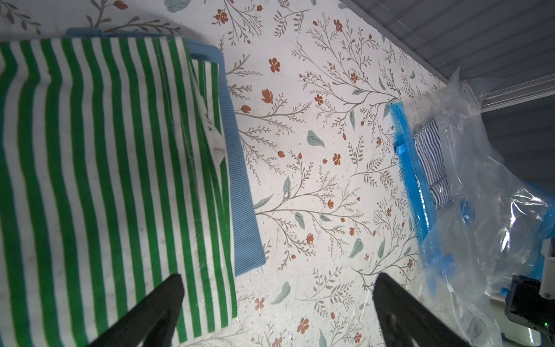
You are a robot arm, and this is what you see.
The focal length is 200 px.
measured depth of the green-and-white striped garment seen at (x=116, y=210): 115 millimetres.
the green-and-white striped garment lateral position vs fingertips: Left by 95 millimetres.
tool-frame up/down offset to the green-and-white striped garment: Up by 18 millimetres.
